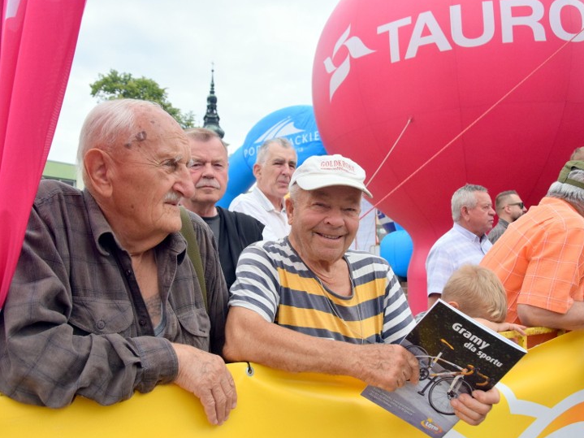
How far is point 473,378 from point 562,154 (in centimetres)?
575

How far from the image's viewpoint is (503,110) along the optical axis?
6.26 metres

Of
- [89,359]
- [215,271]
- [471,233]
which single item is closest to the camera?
[89,359]

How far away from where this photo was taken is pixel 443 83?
631 centimetres

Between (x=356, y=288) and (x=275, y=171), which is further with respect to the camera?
(x=275, y=171)

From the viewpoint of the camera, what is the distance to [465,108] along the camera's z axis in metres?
6.36

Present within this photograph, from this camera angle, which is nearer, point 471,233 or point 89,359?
point 89,359

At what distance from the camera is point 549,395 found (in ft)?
6.84

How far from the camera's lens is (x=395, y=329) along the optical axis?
1961 millimetres

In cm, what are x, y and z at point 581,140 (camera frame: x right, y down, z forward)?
(351, -95, 644)

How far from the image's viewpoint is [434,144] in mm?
6672

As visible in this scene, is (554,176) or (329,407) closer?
(329,407)

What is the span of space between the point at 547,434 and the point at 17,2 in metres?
2.21

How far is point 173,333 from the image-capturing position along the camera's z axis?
158 cm

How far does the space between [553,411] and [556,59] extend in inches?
203

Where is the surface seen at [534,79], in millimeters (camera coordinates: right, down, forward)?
(2788, -1609, 6125)

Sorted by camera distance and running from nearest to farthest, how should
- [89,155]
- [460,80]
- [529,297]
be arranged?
[89,155] → [529,297] → [460,80]

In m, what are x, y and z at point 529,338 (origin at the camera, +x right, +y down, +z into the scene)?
(1.06, 0.53, 2.36)

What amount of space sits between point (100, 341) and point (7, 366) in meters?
0.20

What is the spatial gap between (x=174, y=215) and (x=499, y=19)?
5680 millimetres

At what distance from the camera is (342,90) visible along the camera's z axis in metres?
7.21

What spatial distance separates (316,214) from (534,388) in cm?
109

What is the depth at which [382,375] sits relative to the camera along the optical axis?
61.5 inches
